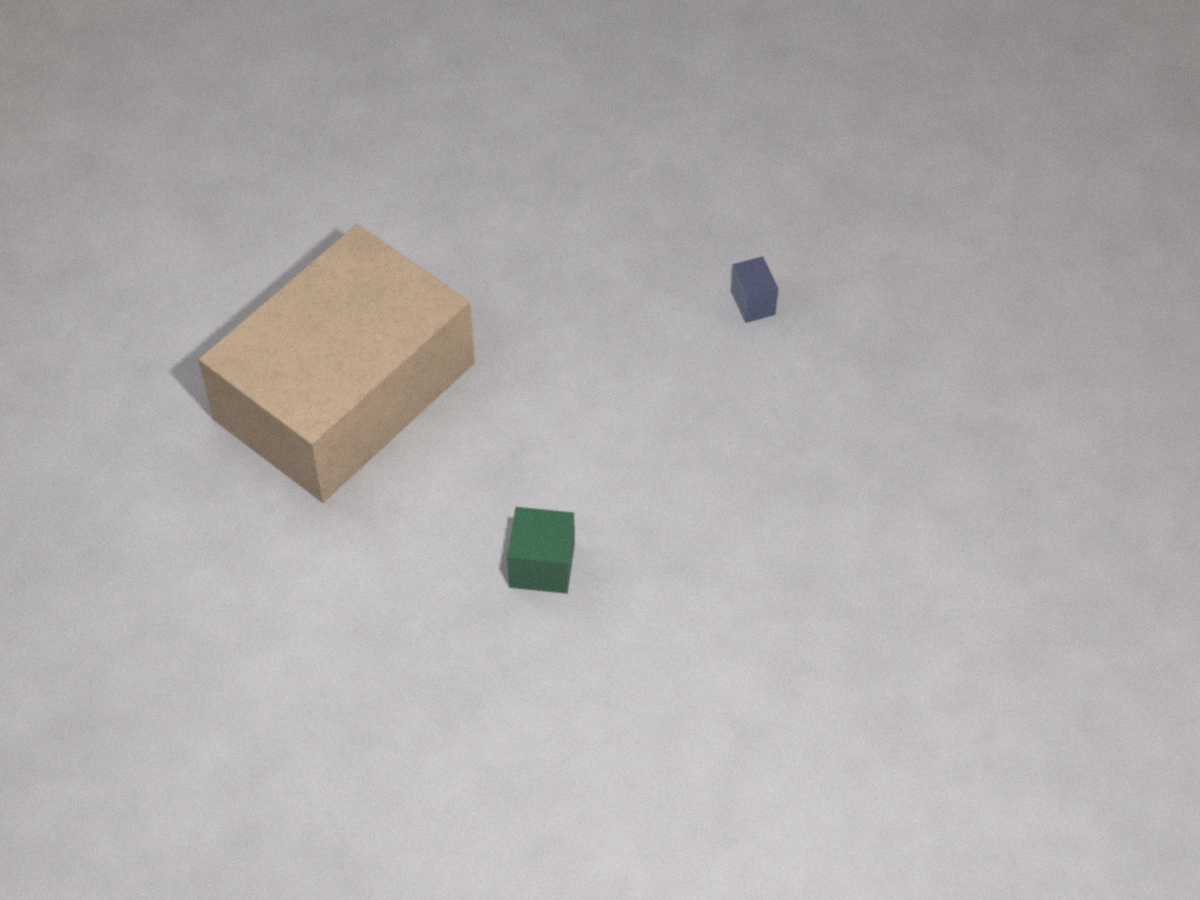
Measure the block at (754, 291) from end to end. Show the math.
True size ≈ 5.6 cm
Endpoints: (746, 260), (762, 318)
Size in pixels = √((762 - 746)² + (318 - 260)²) = 60 px
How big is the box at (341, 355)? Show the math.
True size ≈ 22.3 cm
Endpoints: (246, 444), (430, 274)
Size in pixels = √((430 - 246)² + (444 - 274)²) = 251 px
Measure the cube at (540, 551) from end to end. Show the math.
True size ≈ 7.0 cm
Endpoints: (536, 590), (545, 510)
Size in pixels = √((545 - 536)² + (590 - 510)²) = 81 px
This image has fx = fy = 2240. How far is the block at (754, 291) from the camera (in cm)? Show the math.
Distance from the camera = focal length × true size / size in pixels = 2240 × 5.6 / 60 = 209.1 cm
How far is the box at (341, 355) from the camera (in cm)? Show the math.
Distance from the camera = focal length × true size / size in pixels = 2240 × 22.3 / 251 = 199.0 cm
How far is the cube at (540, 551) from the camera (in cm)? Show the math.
Distance from the camera = focal length × true size / size in pixels = 2240 × 7.0 / 81 = 193.6 cm
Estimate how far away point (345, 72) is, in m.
2.265
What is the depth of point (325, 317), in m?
1.974
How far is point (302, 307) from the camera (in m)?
1.981
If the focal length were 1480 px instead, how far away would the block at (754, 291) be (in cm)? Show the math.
Distance from the camera = focal length × true size / size in pixels = 1480 × 5.6 / 60 = 138.1 cm
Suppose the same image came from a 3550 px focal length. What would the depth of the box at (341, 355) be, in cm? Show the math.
Distance from the camera = focal length × true size / size in pixels = 3550 × 22.3 / 251 = 315.4 cm
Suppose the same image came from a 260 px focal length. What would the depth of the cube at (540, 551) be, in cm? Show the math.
Distance from the camera = focal length × true size / size in pixels = 260 × 7.0 / 81 = 22.5 cm
